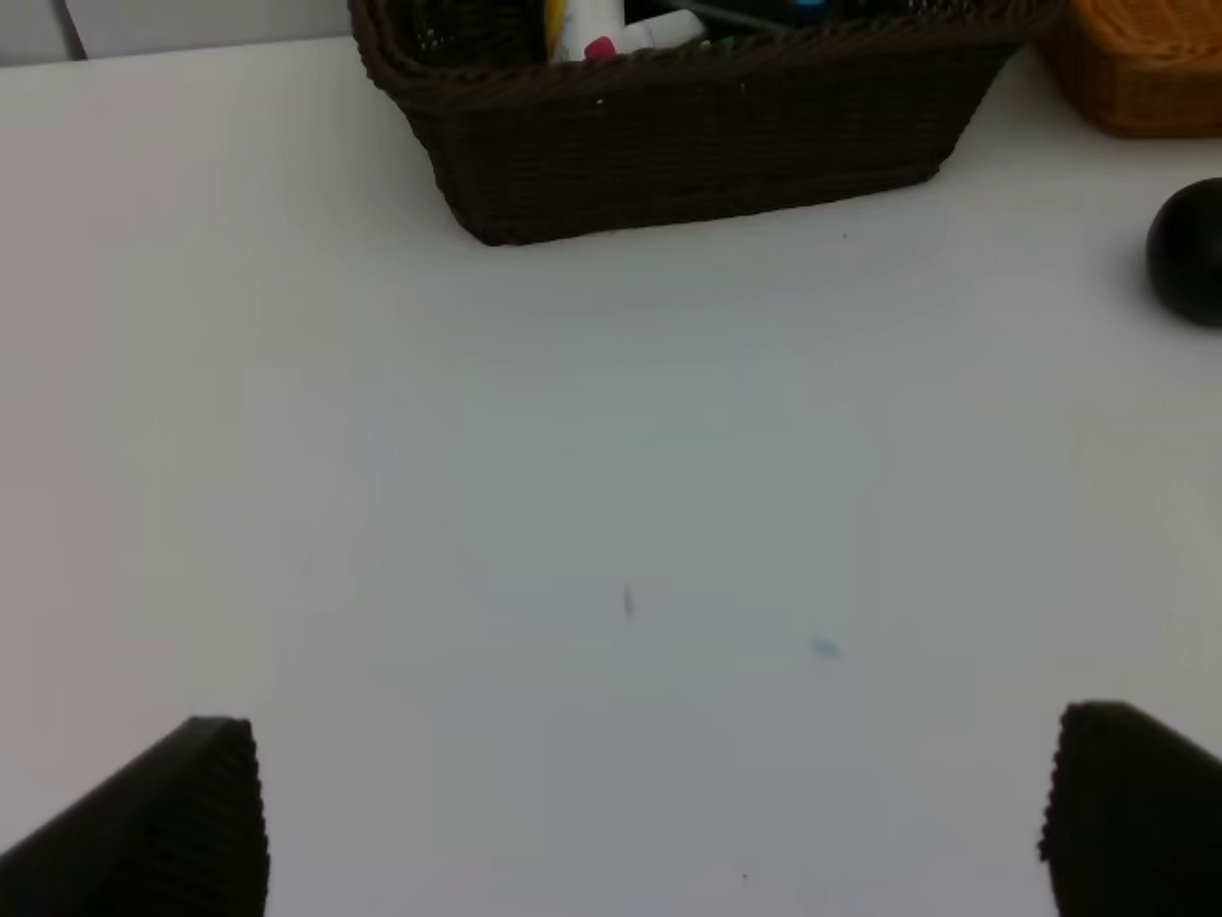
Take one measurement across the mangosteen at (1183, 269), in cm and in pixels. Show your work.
Actual size ≈ 5.6 cm
Edge pixels: (1183, 188), (1183, 318)
Apparent size = 318 - 188 = 130 px
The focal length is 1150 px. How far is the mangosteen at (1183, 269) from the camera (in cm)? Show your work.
Distance from the camera = focal length × actual size / apparent size = 1150 × 5.6 / 130 = 49.5 cm
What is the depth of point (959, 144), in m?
0.599
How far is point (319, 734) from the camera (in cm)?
39.4
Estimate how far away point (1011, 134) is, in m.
0.605
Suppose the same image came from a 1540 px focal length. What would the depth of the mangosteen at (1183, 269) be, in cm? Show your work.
Distance from the camera = focal length × actual size / apparent size = 1540 × 5.6 / 130 = 66.3 cm
